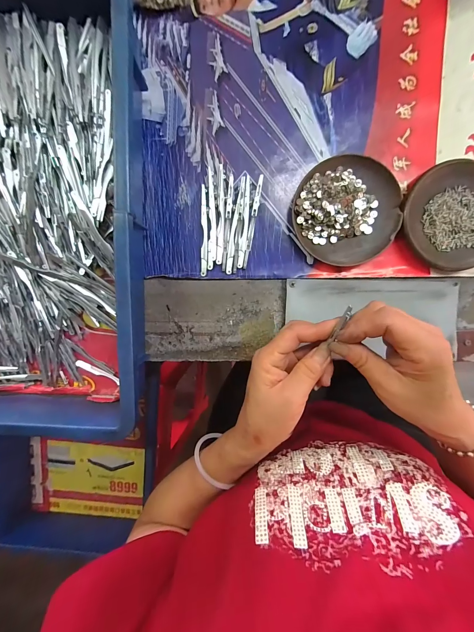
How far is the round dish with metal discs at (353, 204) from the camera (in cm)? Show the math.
Edges: (346, 154), (346, 267)
Actual span ≈ 12.5 cm
Span in pixels = 267 − 154 = 113 px
Focal length ≈ 260 px
Distance from the camera = focal length × actual span / span in pixels = 260 × 12.5 / 113 = 28.8 cm
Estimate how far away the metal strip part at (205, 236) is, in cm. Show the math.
Edges: (204, 185), (204, 276)
Actual span ≈ 10.6 cm
Span in pixels = 276 − 185 = 91 px
Distance from the camera = focal length × actual span / span in pixels = 260 × 10.6 / 91 = 30.3 cm
